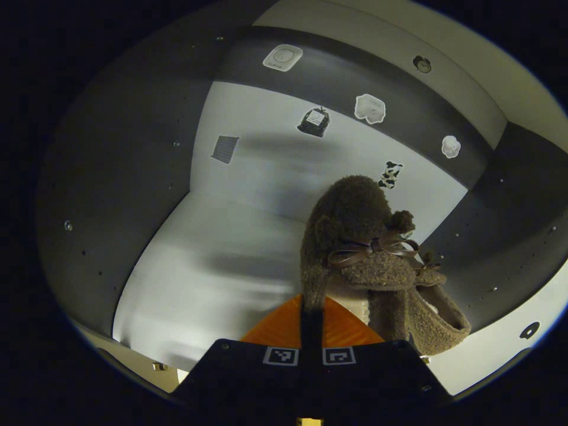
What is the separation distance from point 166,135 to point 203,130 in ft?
0.250

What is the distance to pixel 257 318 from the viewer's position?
0.156 m

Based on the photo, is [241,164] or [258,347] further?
[241,164]

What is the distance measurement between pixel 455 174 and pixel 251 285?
1.221 ft

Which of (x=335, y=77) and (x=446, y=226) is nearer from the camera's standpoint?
(x=335, y=77)

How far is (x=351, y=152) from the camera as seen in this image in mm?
228

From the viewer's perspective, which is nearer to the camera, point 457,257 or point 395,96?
point 395,96

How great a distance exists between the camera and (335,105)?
0.617 feet

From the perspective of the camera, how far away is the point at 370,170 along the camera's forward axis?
243 millimetres

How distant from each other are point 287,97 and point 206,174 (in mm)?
162

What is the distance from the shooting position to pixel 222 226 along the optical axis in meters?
0.240

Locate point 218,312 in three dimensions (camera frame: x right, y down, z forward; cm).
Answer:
(-6.6, 10.4, 14.7)

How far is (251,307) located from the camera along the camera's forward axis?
16.3 centimetres

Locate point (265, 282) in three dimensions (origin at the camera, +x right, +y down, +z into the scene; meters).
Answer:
(-0.022, 0.085, 0.194)

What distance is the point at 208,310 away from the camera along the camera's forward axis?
145mm

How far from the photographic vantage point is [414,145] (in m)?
0.206

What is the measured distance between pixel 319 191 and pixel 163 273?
0.768ft

